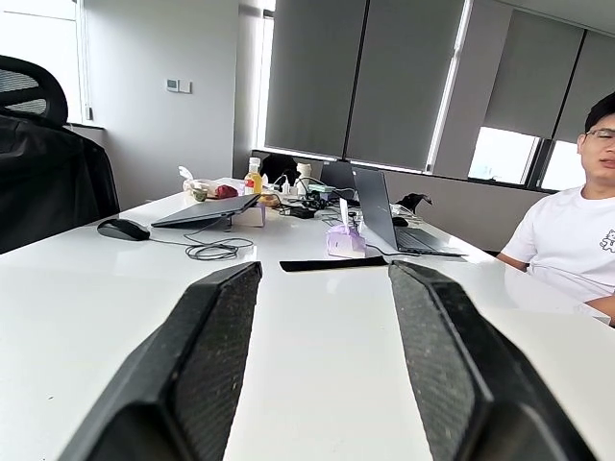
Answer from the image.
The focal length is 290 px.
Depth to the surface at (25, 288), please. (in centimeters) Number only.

39.8

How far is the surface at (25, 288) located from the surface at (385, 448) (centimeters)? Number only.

49.7

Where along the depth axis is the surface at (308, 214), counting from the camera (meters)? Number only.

1.114

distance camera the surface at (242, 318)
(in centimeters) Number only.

8.3

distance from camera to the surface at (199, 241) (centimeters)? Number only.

68.8

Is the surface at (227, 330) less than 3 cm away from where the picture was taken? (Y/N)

N

